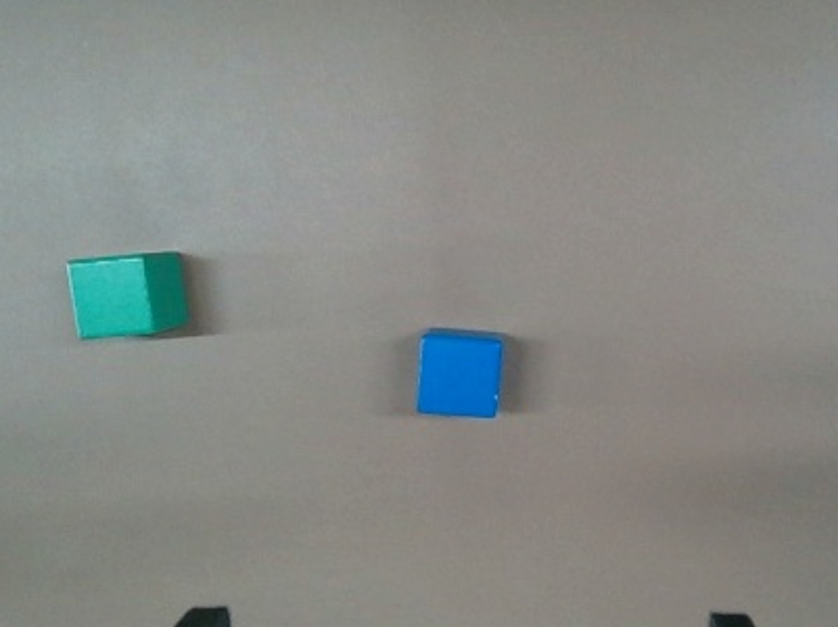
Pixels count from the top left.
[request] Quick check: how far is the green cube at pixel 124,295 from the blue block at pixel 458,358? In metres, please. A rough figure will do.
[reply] 0.21 m
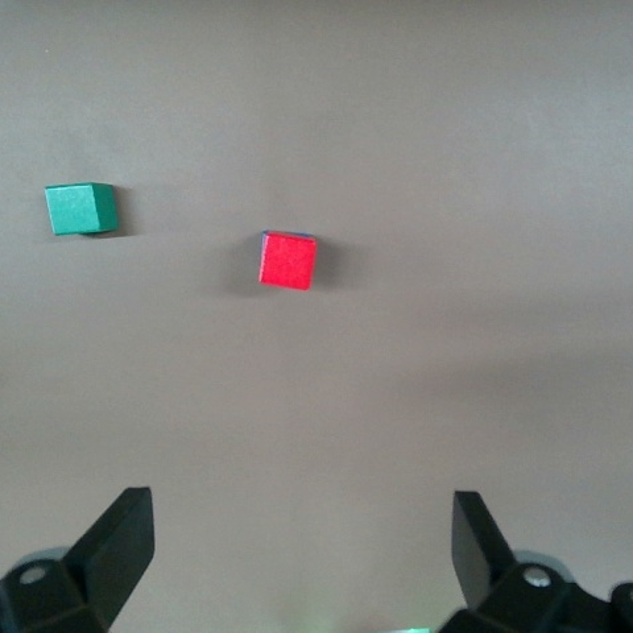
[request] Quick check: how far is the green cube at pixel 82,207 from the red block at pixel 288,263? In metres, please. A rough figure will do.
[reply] 0.22 m
